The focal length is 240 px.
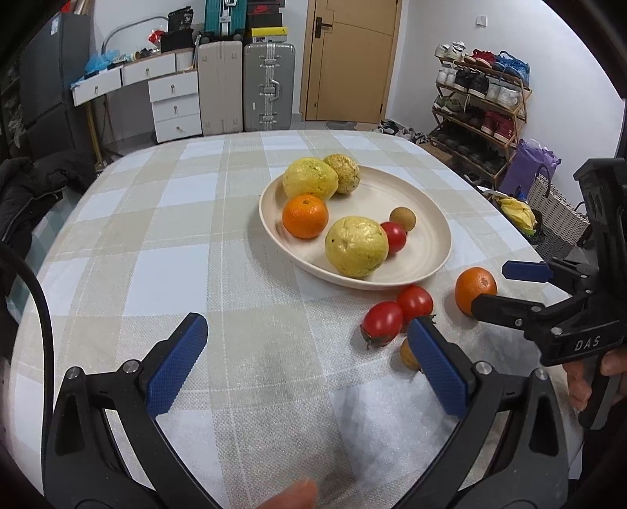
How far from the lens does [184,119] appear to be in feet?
4.860

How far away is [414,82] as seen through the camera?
187.6cm

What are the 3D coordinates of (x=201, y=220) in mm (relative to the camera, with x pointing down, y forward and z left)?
(-30, 268, 127)

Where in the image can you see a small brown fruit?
(408, 354)

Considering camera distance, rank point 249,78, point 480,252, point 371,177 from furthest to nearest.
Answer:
point 249,78, point 371,177, point 480,252

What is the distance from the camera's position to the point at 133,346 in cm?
14.6

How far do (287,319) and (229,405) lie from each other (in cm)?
8.3

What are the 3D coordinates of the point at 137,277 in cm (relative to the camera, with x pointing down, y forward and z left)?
(3.2, 19.7, 17.1)

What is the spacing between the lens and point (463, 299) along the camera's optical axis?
18.3cm

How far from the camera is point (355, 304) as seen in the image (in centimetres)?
20.1

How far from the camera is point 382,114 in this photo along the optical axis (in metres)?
2.384

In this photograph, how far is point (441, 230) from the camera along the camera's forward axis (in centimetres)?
25.1

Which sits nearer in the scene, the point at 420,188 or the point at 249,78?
the point at 420,188

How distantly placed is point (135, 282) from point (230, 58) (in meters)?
1.748

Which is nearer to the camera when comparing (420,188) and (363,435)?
(363,435)

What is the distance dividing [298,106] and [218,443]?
2562 millimetres

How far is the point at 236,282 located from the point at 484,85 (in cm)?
185.2

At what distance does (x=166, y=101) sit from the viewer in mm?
1323
